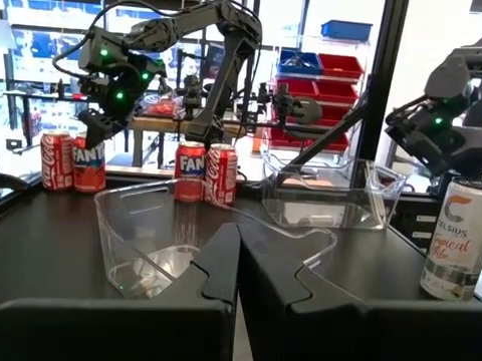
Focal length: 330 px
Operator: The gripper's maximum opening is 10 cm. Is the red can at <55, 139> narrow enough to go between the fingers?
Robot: yes
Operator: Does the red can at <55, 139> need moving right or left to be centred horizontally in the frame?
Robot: right
